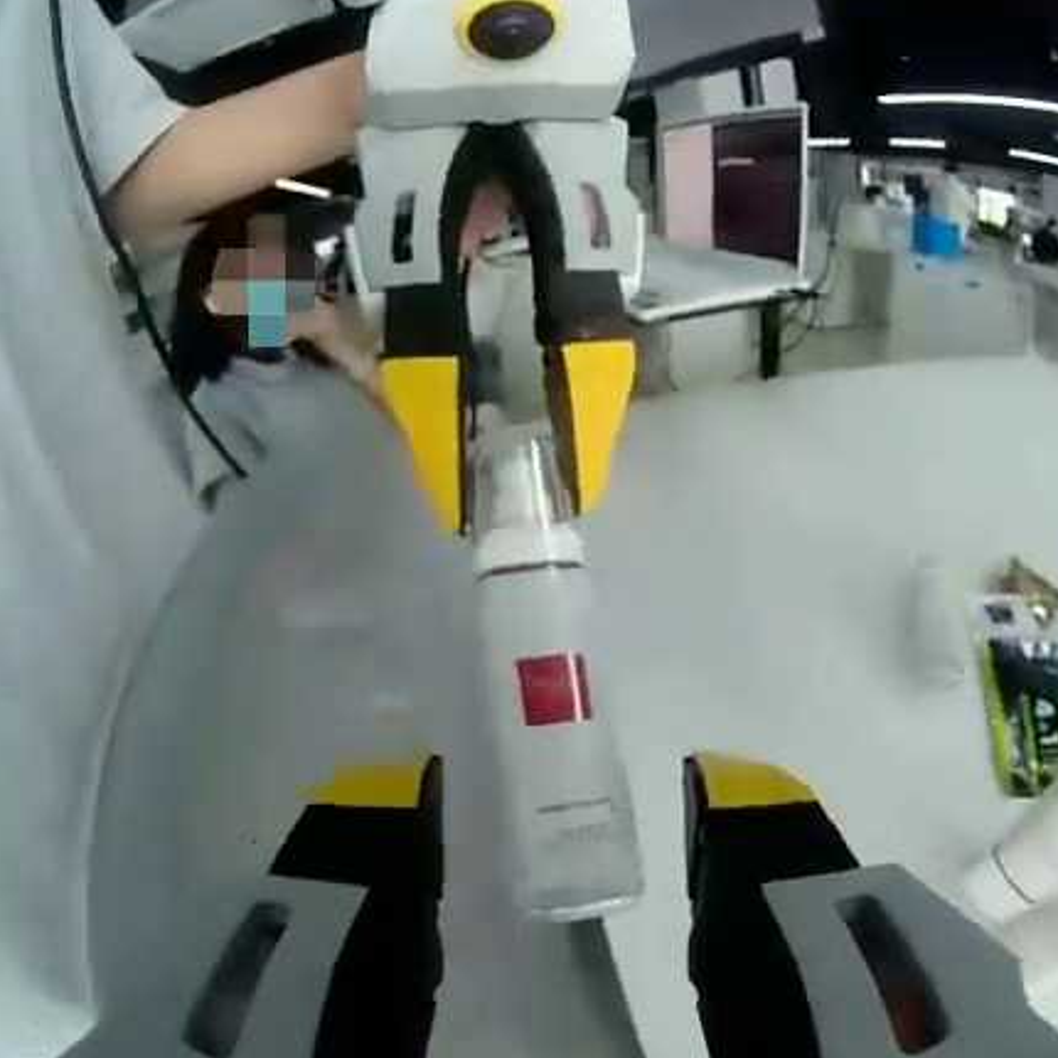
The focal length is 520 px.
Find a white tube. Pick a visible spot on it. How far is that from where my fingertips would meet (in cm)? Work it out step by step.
Where the fingertips would meet: pixel (606, 743), depth: about 12.8 cm
White tube: pixel (567, 798), depth: about 9.7 cm
Forward = object depth - fingertip depth = 9.7 - 12.8 = -3.1 cm
Right of the fingertips: about -1.0 cm
Down from the fingertips: about 0.0 cm
Total distance = sqrt(forward^2 + right^2 + down^2) = sqrt((-3.1)^2 + (-1.0)^2 + 0.0^2) = 3.3 cm
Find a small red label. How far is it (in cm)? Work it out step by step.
Location: (552, 682)
Edge pixels: (549, 654), (558, 725)
Span in the image = sqrt((558 - 549)^2 + (725 - 654)^2) = 72 px
Physical span: about 1.6 cm
Depth = focal length * physical span / span in the image = 520 * 1.6 / 72 = 11.6 cm
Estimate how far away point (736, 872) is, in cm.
6.5
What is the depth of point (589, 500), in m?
0.144
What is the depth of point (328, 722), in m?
0.285
